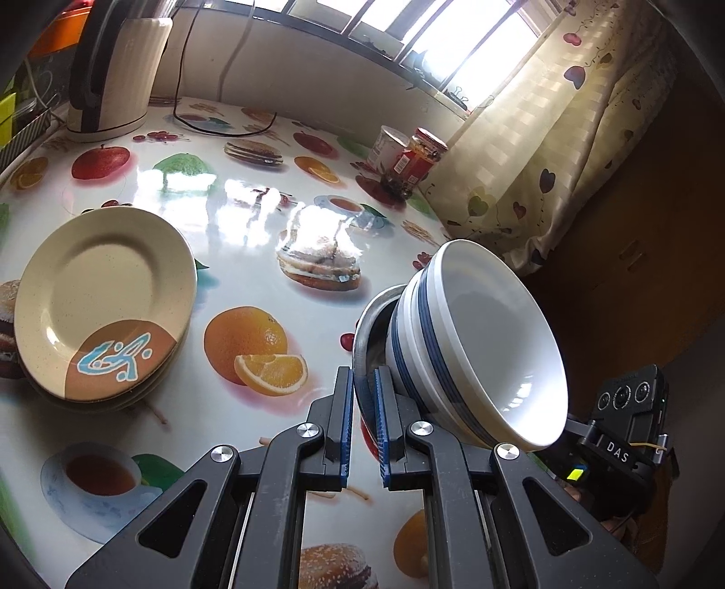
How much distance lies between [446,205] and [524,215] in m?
0.26

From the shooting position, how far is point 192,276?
157mm

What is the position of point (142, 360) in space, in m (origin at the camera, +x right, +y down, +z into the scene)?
(-0.120, 0.031, 0.116)

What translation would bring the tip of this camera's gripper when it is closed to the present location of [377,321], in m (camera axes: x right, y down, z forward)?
(0.009, -0.026, 0.012)

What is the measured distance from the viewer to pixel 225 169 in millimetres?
291

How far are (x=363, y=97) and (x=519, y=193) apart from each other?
0.48 m

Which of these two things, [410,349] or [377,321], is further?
[377,321]

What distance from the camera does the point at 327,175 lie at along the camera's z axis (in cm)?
40.9

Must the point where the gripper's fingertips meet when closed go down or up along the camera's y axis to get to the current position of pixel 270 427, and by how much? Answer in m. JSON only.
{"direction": "down", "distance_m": 0.048}

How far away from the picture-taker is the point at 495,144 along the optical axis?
0.52 metres

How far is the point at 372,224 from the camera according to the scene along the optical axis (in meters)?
0.39

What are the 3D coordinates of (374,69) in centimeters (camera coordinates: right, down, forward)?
(3.1, -51.8, 45.2)

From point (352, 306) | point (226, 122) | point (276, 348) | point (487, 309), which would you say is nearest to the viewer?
point (487, 309)

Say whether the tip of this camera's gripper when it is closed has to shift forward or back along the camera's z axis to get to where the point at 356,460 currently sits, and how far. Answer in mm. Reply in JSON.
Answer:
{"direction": "forward", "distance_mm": 52}

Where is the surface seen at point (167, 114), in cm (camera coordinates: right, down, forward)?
(-32.2, -31.5, 29.7)

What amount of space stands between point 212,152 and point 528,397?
427 mm

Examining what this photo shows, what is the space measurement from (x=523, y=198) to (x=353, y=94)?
0.52 meters

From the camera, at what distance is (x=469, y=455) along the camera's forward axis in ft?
0.23

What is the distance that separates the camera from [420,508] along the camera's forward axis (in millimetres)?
179

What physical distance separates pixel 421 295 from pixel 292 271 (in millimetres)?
173

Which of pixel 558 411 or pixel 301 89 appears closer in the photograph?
pixel 558 411

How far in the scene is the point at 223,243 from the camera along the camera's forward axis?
0.23m

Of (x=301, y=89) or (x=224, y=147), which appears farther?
(x=301, y=89)

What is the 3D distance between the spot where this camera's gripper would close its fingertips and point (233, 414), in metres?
0.10

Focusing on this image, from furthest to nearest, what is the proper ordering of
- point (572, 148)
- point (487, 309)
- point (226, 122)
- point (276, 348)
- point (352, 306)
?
point (572, 148) → point (226, 122) → point (352, 306) → point (276, 348) → point (487, 309)

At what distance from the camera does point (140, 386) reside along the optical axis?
0.372 ft

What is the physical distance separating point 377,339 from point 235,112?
529 mm
